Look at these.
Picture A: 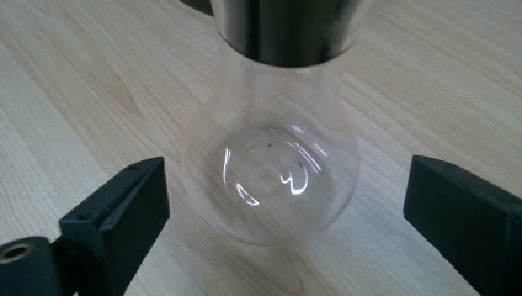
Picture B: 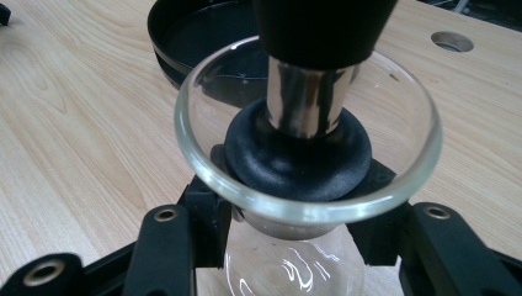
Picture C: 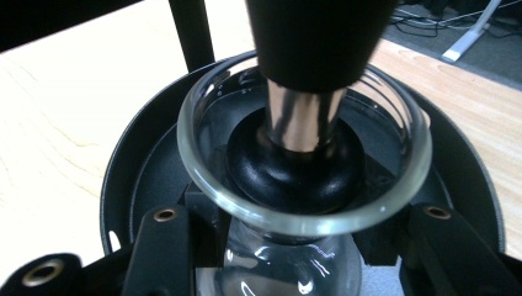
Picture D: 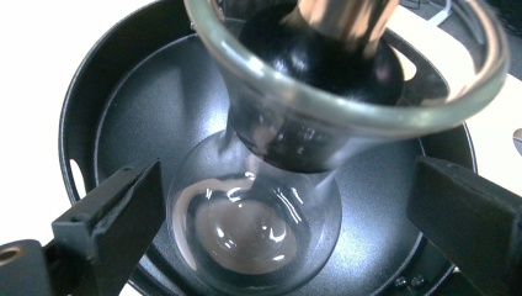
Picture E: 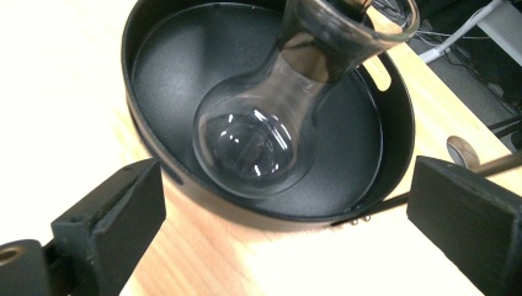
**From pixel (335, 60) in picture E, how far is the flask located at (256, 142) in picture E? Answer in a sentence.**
The straight-line distance between pixel (335, 60) in picture E and the flask located at (256, 142) in picture E is 79mm.

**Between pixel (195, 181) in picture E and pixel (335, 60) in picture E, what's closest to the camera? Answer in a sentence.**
Comparing pixel (195, 181) in picture E with pixel (335, 60) in picture E, the nearer to the camera is pixel (335, 60) in picture E.

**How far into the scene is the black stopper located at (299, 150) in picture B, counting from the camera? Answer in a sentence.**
The camera's distance to the black stopper located at (299, 150) in picture B comes out to 72mm.

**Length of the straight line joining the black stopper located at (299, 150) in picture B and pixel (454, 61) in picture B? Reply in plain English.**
Straight-line distance, the black stopper located at (299, 150) in picture B to pixel (454, 61) in picture B: 336mm.

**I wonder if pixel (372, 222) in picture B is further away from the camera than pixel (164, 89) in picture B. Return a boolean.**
false

